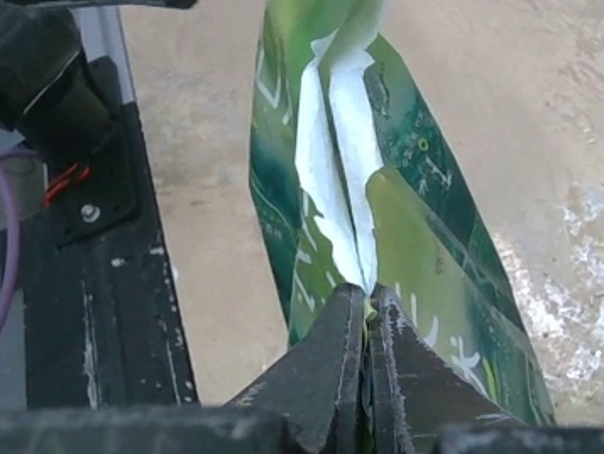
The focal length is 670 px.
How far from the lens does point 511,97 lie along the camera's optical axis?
1.483ft

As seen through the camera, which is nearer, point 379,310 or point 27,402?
point 379,310

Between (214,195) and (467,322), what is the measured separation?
356mm

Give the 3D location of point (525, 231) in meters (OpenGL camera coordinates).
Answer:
(0.136, -0.003, -0.393)

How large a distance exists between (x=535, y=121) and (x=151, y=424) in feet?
1.441

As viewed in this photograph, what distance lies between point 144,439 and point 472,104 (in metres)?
0.455

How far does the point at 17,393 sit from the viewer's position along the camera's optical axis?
0.454m

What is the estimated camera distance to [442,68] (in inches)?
19.25

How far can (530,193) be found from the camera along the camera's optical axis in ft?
1.331

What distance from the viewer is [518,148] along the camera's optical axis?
1.402 ft

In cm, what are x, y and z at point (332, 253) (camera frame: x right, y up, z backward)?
(0.7, -0.5, -14.0)

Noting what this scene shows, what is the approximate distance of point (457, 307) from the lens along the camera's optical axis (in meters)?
0.160

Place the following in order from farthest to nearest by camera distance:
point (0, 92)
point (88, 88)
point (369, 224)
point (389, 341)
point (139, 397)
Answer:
point (88, 88)
point (0, 92)
point (139, 397)
point (369, 224)
point (389, 341)

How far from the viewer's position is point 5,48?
44.9cm

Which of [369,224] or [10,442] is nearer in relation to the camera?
[10,442]

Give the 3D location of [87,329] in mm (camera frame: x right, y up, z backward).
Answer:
(-143, -69, -464)

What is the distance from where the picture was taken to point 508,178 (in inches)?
16.41

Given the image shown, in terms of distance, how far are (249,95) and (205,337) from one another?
211mm

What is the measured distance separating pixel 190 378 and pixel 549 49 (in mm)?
334

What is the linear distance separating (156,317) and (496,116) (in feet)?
0.876

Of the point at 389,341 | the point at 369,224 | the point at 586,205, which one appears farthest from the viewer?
the point at 586,205

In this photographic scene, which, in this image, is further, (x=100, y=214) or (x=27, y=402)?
(x=100, y=214)

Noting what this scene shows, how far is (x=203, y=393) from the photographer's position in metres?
0.413
